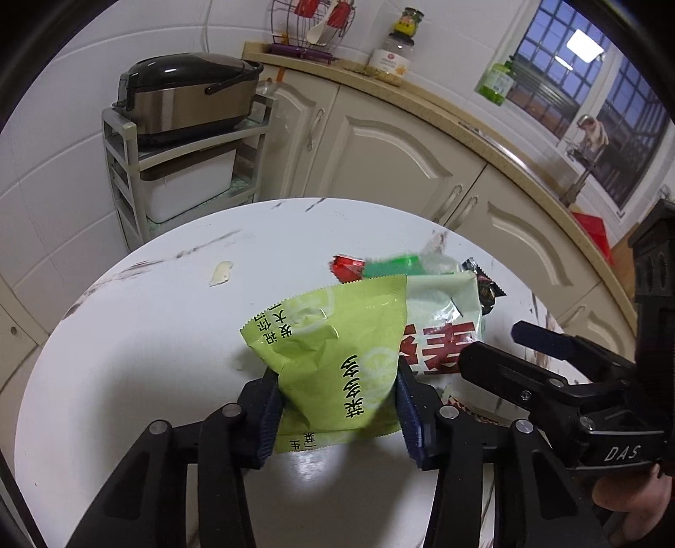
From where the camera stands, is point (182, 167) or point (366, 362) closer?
point (366, 362)

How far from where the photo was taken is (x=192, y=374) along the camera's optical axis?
0.122 metres

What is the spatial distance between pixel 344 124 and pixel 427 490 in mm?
725

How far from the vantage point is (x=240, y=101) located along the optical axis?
1.535 ft

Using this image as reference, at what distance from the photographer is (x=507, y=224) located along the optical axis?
504mm

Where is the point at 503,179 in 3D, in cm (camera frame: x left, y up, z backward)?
(-35.9, 24.6, -45.3)

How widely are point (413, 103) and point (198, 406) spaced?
64.0 cm

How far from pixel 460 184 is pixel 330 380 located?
58.2 cm

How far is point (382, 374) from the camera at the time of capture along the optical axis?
9.8cm

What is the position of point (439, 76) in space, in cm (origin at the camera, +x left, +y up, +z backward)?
(-41.9, 88.9, -75.2)

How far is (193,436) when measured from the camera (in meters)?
0.068

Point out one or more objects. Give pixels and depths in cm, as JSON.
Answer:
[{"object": "light-green crinkled plastic snack packet", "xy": [338, 350], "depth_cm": 9.7}]

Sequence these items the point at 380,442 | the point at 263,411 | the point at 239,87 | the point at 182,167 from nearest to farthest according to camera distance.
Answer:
the point at 263,411, the point at 380,442, the point at 239,87, the point at 182,167

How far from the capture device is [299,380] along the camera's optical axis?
0.097 meters

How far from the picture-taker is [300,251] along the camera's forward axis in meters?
0.201

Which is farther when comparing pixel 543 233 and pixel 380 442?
pixel 543 233

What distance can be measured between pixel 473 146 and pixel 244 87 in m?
0.526

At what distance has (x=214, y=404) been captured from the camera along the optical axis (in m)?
0.117
